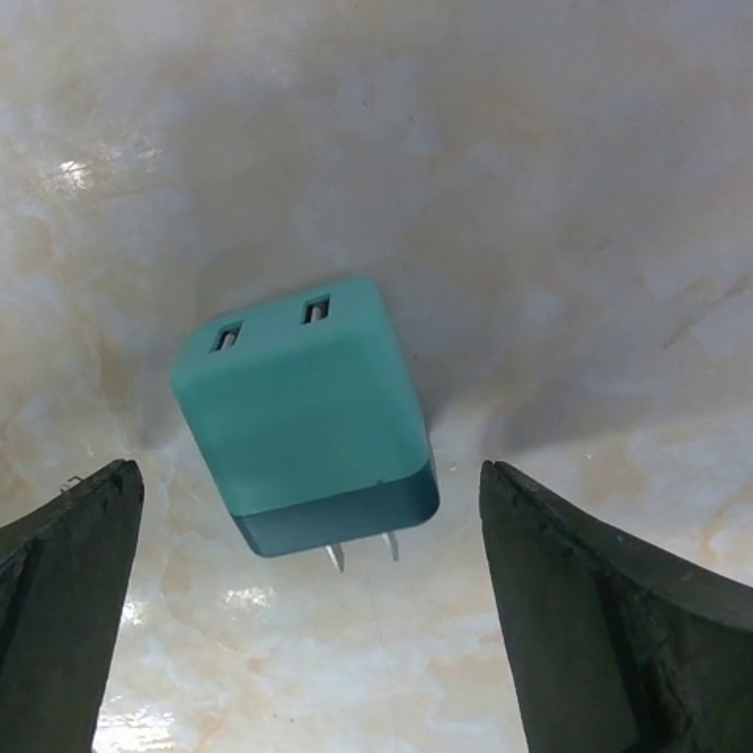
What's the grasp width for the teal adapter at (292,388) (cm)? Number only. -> 4.1
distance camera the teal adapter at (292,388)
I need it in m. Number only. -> 0.120
